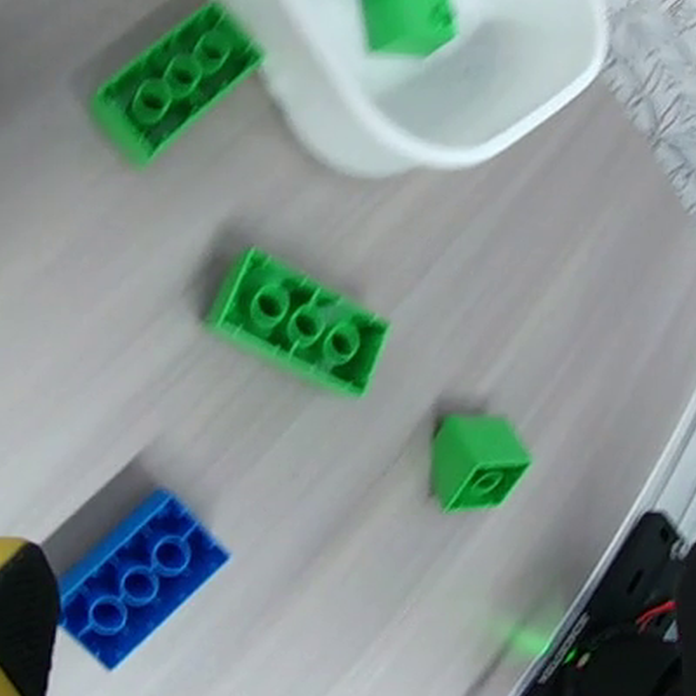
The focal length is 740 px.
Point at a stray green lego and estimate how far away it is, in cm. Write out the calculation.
Position in the image: (279, 314)
Edge pixels: (280, 366), (320, 286)
Apparent span = sqrt((320 - 280)^2 + (366 - 286)^2) = 89 px
Physical span ≈ 3.2 cm
Distance from the camera = focal length * physical span / apparent span = 740 * 3.2 / 89 = 26.6 cm
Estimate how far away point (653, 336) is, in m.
0.397
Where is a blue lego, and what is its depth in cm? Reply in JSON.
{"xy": [153, 564], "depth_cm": 22.1}
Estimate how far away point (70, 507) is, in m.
0.232
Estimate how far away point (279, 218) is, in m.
0.293
